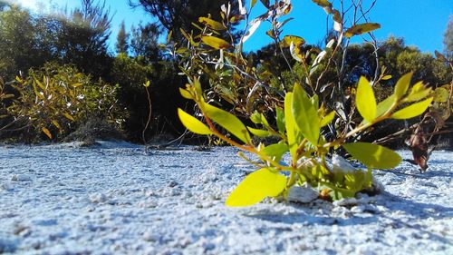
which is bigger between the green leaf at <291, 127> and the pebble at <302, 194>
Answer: green leaf
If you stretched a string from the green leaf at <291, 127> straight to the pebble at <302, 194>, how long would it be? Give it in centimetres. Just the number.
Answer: 5.1
